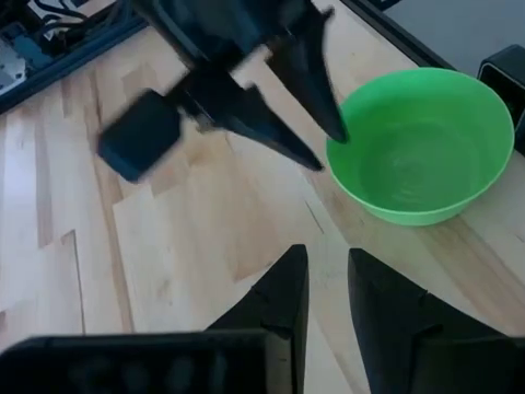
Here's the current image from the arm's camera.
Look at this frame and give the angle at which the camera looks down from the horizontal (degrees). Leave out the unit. 53
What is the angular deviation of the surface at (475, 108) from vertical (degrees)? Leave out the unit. 16
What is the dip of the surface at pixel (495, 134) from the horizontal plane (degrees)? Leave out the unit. 77
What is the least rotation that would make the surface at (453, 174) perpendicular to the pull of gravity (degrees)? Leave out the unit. 3
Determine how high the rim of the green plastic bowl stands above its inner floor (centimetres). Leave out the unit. 4.3
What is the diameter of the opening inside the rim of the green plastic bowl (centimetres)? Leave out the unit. 10.9
